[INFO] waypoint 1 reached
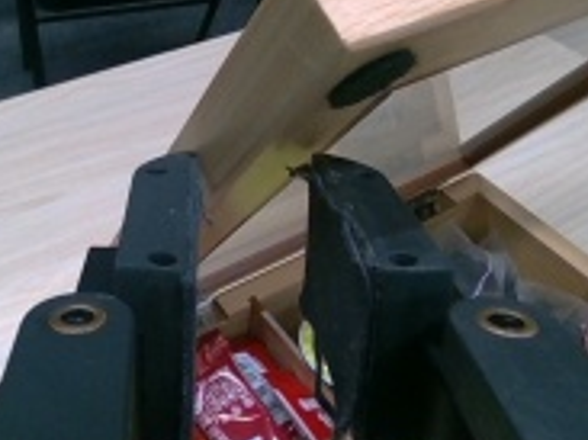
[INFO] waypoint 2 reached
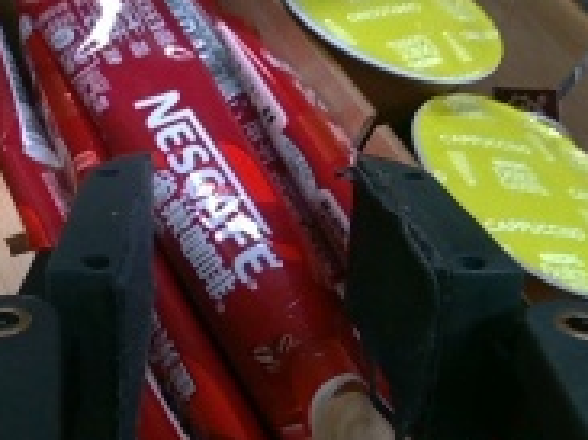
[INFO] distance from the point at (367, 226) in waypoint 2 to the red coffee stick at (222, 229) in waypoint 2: 0.028m
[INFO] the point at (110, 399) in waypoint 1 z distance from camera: 0.060m
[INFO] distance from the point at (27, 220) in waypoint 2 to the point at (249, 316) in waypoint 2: 0.040m
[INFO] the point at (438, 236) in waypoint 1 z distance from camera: 0.333m
